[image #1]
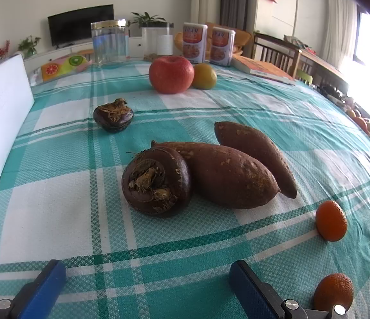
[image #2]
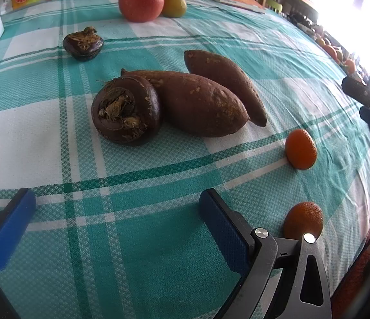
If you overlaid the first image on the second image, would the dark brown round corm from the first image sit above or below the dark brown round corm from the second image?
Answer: Below.
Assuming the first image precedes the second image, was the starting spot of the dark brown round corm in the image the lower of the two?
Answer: Yes.
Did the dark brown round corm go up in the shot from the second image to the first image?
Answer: No.
